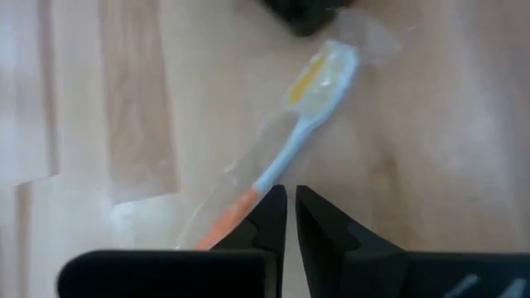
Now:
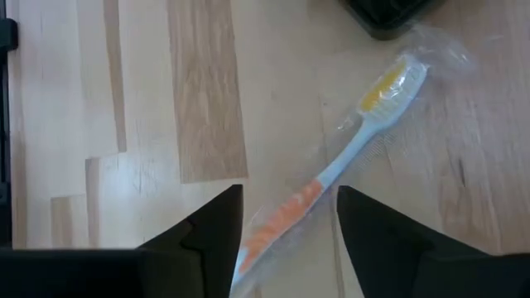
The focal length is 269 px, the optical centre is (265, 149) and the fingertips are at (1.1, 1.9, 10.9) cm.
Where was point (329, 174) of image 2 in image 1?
[267, 178]
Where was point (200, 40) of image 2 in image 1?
[132, 49]
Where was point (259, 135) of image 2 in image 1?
[190, 144]
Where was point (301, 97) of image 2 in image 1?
[231, 99]
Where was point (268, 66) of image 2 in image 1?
[197, 70]
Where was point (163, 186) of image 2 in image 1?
[94, 209]
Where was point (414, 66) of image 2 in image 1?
[340, 52]
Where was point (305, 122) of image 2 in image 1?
[237, 126]
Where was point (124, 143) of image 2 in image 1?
[57, 165]
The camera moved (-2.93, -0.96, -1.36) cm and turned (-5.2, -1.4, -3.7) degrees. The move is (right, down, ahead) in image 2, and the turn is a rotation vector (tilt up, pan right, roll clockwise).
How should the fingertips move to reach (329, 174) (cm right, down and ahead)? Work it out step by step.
Same point in image 1: (267, 178)
Lens distortion: small
Corrected for the turn = (267, 178) rotated by (5.2, 1.4, 3.7) degrees = (272, 154)
Parallax in x = 272 − 329 = -57 px
Pixels from centre = 272 − 265 = 7 px
Depth = (focal length × move right − pixels from centre × move ahead) ÷ parallax = (269 × (-2.93) − 7 × (-1.36)) ÷ (-57) = (-788.17 − (-9.52)) ÷ (-57) = -778.65 ÷ (-57) = 13.7 cm
Right of the camera = (x − centre x) × depth ÷ focal length = (329 − 265) × 13.7 ÷ 269 = 3.3 cm
Down from the camera = (y − centre y) × depth ÷ focal length = (174 − 149) × 13.7 ÷ 269 = 1.3 cm
Offset = (right, down, depth) − fingertips = (3.3, 1.3, 13.7) − (1.1, 1.9, 10.9) = (2.2, -0.6, 2.8) cm
Between the fingers? no
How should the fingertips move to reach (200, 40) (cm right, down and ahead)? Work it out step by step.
Same point in image 1: (132, 49)
Lens distortion: small
Corrected for the turn = (132, 49) rotated by (5.2, 1.4, 3.7) degrees = (143, 13)
Parallax in x = 143 − 200 = -57 px
Pixels from centre = 143 − 265 = -122 px
Depth = (focal length × move right − pixels from centre × move ahead) ÷ parallax = (269 × (-2.93) − (-122) × (-1.36)) ÷ (-57) = (-788.17 − 165.92) ÷ (-57) = -954.09 ÷ (-57) = 16.7 cm
Right of the camera = (x − centre x) × depth ÷ focal length = (200 − 265) × 16.7 ÷ 269 = -4.0 cm
Down from the camera = (y − centre y) × depth ÷ focal length = (40 − 149) × 16.7 ÷ 269 = -6.8 cm
Offset = (right, down, depth) − fingertips = (-4.0, -6.8, 16.7) − (1.1, 1.9, 10.9) = (-5.1, -8.7, 5.8) cm
Between the fingers? no
